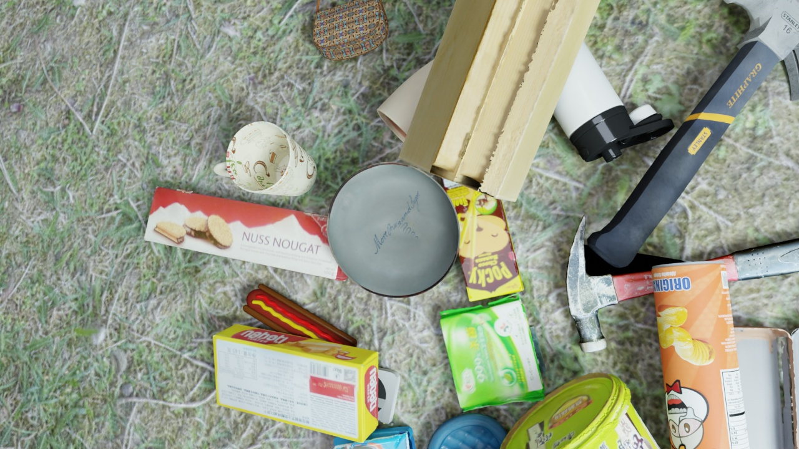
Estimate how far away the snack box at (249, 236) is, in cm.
71.5
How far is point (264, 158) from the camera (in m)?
0.647
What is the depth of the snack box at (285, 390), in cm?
65.3
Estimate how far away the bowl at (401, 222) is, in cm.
64.8
